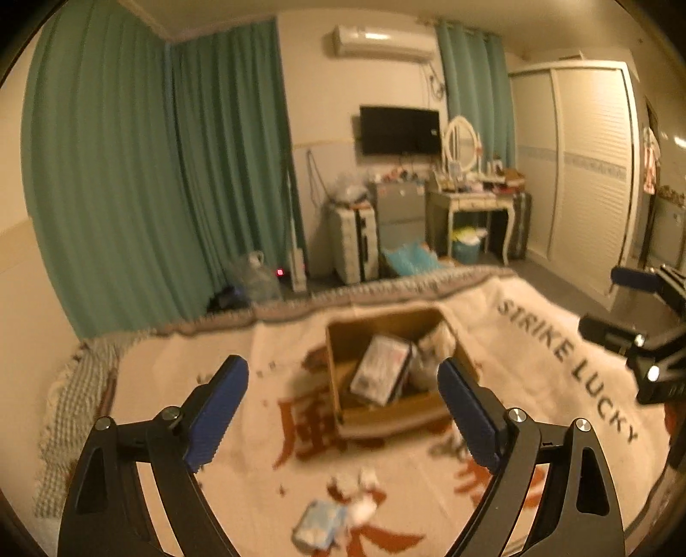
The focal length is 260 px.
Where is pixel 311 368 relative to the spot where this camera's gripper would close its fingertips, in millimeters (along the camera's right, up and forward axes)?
(-56, -126, 382)

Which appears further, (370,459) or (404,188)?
(404,188)

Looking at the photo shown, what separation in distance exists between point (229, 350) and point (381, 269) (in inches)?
59.93

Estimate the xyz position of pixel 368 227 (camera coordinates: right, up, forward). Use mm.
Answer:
(194, 426, 1810)

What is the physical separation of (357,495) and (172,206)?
195.3 centimetres

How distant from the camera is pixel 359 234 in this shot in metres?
1.835

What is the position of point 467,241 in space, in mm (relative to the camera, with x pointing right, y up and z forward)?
(1063, 395, 2008)

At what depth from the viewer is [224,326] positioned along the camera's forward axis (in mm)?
623

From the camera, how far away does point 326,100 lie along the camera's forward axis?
1706 mm

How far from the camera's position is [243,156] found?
1.806m

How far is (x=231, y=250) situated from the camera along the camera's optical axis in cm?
213.1

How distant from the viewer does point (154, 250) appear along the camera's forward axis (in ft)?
4.124

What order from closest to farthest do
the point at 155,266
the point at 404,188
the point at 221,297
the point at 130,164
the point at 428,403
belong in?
the point at 428,403 → the point at 130,164 → the point at 155,266 → the point at 404,188 → the point at 221,297

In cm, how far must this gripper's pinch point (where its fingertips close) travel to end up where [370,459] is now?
31.4

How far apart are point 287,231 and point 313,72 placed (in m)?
1.392

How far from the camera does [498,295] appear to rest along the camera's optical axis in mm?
589

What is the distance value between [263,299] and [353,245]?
72.7 cm

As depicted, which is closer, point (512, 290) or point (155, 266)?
point (512, 290)

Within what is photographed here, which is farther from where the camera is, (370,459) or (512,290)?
(512,290)

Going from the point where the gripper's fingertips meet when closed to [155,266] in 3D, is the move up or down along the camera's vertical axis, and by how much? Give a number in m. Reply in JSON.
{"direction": "up", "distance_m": 0.162}

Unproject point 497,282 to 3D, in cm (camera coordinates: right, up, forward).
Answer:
(44.0, 1.5, 65.1)

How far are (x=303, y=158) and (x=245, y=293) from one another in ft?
3.718

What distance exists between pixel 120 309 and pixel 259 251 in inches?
55.36

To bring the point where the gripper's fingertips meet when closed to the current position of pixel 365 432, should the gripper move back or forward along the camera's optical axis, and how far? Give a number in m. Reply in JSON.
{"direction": "forward", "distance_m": 0.213}

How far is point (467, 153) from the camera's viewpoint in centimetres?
199.6

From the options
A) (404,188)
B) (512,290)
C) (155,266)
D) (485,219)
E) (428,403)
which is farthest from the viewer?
(485,219)

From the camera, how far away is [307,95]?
65.74 inches
